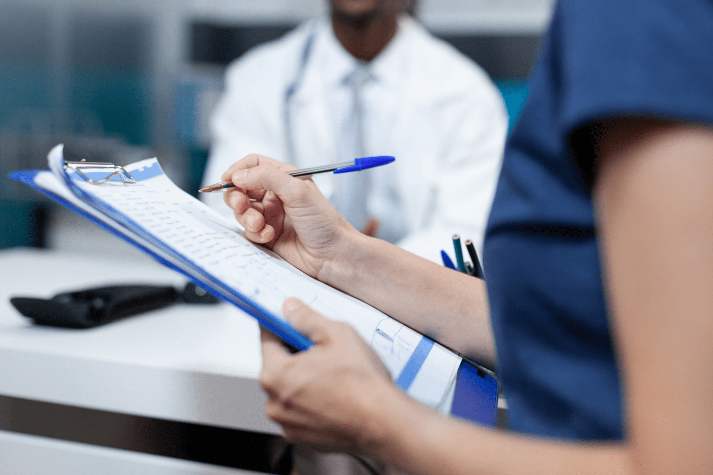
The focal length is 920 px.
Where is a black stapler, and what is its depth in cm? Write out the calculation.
Pixel: (105, 304)
Edges: (20, 312), (214, 296)
Apparent span = √((214 − 20)² + (312 − 296)²) = 195 px
Real span ≈ 17.1 cm
Distance = focal length × real span ÷ apparent span = 920 × 17.1 ÷ 195 = 80.7 cm
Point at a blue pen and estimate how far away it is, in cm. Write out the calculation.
Pixel: (321, 169)
Edges: (198, 190), (395, 159)
Apparent span = √((395 − 198)² + (190 − 159)²) = 199 px
Real span ≈ 14.2 cm
Distance = focal length × real span ÷ apparent span = 920 × 14.2 ÷ 199 = 65.6 cm
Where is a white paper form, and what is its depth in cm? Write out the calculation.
Pixel: (264, 273)
Edges: (38, 176), (452, 378)
Apparent span = √((452 − 38)² + (378 − 176)²) = 461 px
Real span ≈ 28.7 cm
Distance = focal length × real span ÷ apparent span = 920 × 28.7 ÷ 461 = 57.3 cm
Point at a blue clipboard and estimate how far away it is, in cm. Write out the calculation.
Pixel: (469, 378)
Edges: (12, 178), (493, 410)
Apparent span = √((493 − 12)² + (410 − 178)²) = 534 px
Real span ≈ 31.9 cm
Distance = focal length × real span ÷ apparent span = 920 × 31.9 ÷ 534 = 55.0 cm
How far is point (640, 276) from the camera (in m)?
0.429
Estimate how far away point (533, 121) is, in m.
0.474
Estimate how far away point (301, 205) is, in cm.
64.1
